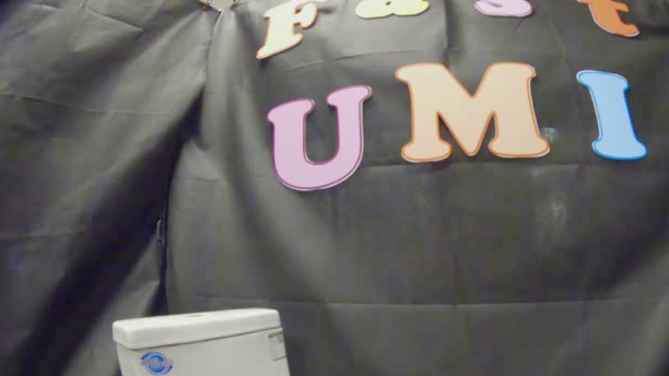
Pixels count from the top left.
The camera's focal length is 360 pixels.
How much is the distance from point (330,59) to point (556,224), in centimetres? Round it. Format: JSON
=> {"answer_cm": 77}
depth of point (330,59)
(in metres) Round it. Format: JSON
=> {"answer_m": 0.97}
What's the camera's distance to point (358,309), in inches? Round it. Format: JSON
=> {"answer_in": 31}
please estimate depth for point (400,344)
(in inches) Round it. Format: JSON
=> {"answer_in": 28}
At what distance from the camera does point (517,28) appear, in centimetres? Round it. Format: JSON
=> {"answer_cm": 83}
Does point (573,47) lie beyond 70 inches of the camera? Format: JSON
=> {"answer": false}
